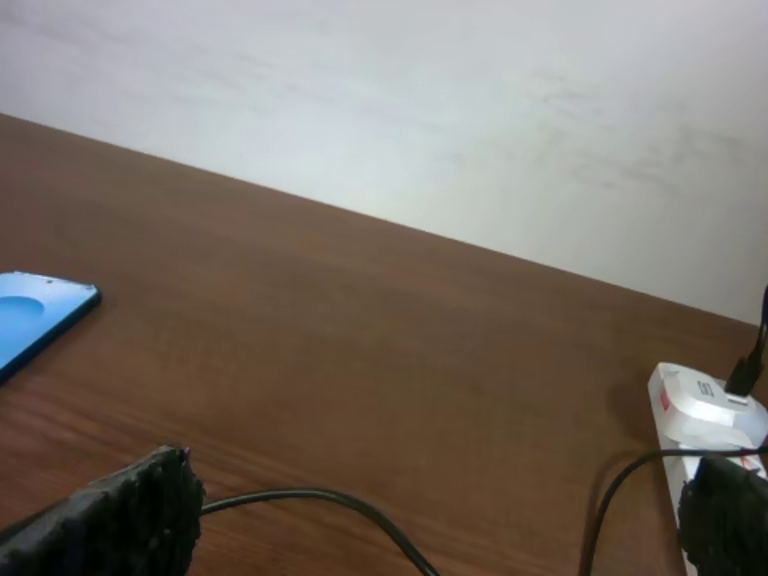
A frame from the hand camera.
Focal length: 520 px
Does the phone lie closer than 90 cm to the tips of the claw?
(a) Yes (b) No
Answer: a
